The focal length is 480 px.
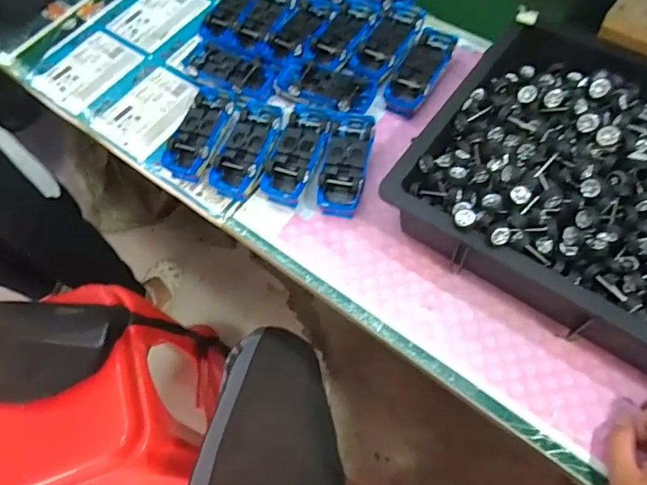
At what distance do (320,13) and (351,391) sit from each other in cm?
83.7

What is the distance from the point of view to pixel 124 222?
1.241 m

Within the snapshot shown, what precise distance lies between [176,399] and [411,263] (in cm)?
91.7

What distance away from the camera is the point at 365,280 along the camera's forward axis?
21.38 inches

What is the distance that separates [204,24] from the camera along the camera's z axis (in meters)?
0.743

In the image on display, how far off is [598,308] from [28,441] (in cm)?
73.6

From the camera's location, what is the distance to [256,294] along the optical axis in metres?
1.379

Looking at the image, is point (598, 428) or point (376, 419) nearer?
point (598, 428)

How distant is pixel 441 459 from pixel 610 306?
31.53 inches

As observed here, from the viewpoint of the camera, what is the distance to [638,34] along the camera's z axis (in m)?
0.582

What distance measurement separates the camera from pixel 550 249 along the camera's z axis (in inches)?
17.44

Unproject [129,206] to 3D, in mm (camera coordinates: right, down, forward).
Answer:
(-468, -86, 1165)

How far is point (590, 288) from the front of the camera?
1.467 feet

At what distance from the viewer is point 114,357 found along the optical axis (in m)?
0.721

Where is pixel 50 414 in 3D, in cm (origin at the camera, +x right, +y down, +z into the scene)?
(-39.1, 24.6, 69.3)

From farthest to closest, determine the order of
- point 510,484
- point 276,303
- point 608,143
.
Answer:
point 276,303
point 510,484
point 608,143

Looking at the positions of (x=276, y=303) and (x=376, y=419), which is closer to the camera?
(x=376, y=419)

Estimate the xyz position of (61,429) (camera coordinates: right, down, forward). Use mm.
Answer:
(-370, 264, 684)

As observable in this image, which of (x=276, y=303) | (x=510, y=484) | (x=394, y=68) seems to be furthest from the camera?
(x=276, y=303)

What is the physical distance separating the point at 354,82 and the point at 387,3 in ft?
0.568

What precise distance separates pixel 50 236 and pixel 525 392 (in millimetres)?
865

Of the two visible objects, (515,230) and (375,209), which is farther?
(375,209)

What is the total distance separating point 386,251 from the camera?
0.555 m
